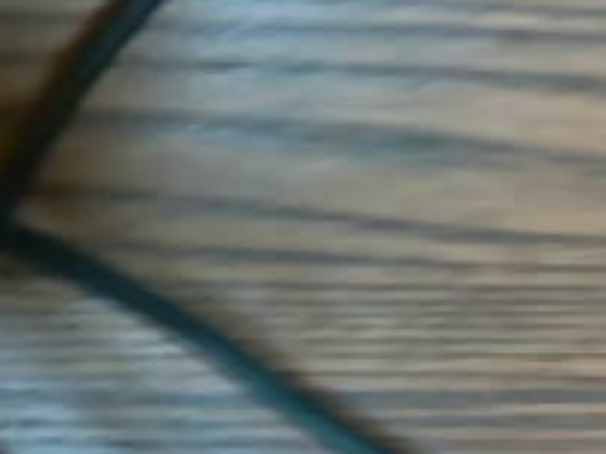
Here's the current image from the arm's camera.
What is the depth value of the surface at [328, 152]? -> Around 12.4 cm
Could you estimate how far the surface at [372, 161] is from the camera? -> Around 12.5 cm
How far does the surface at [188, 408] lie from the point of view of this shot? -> Around 12.5 cm
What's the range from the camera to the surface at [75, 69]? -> Around 11.4 cm
